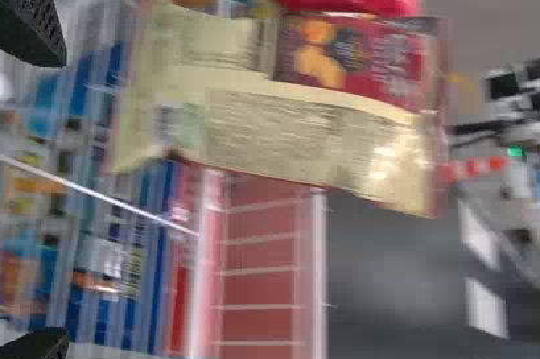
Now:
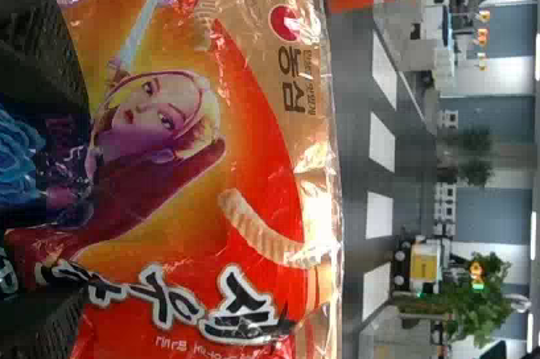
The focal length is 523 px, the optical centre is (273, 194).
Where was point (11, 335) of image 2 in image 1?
on the gripper
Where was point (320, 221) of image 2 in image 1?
out of view
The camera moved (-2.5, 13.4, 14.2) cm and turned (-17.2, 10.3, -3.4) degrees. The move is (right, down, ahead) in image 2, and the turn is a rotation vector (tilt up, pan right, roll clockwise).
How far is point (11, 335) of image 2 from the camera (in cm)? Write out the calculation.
Match in image 1: it moves with the camera, so can't triangulate
Depth by eye ≈ 12.2 cm
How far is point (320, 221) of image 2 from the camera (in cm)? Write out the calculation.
Match in image 1: out of view, so can't triangulate
Depth by eye ≈ 16.6 cm
